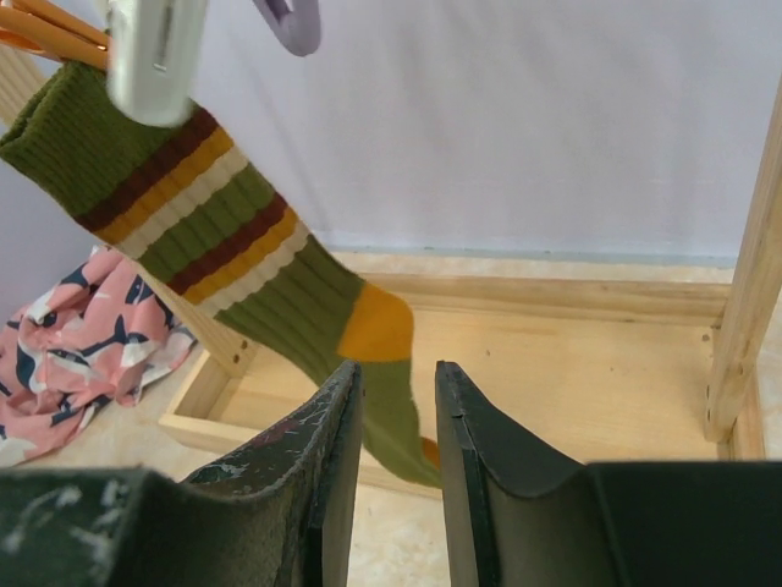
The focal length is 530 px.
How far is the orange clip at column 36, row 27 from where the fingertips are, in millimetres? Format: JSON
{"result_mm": 173}
